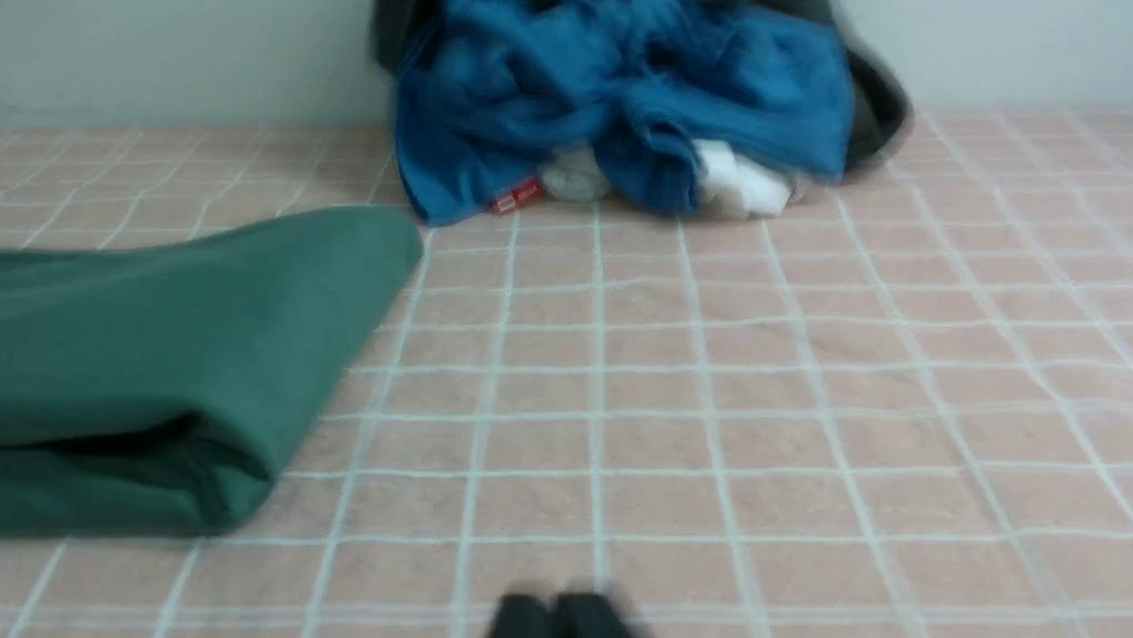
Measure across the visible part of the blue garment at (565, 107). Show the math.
Real size ≈ 27.2 cm
Edge pixels: (397, 107), (851, 107)
Apparent size = 851 − 397 = 454 px
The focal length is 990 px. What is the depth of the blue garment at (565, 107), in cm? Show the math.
Depth = focal length × real size ÷ apparent size = 990 × 27.2 ÷ 454 = 59.3 cm
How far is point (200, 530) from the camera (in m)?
0.37
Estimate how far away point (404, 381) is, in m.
0.46
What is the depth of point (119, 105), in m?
0.77
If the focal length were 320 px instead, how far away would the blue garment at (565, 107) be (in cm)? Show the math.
Depth = focal length × real size ÷ apparent size = 320 × 27.2 ÷ 454 = 19.2 cm
